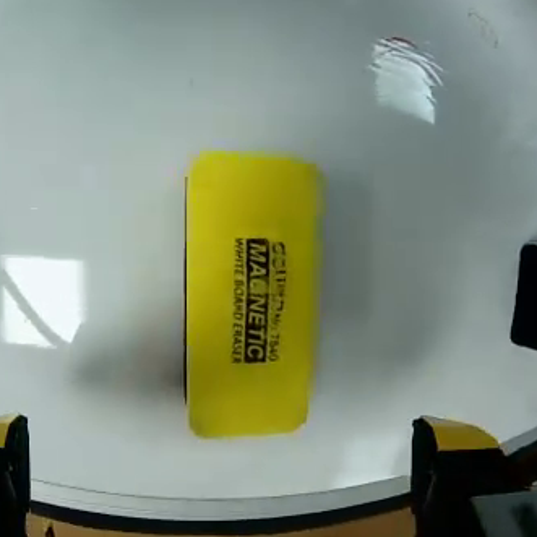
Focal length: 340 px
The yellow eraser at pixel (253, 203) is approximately 0.048 meters in width.
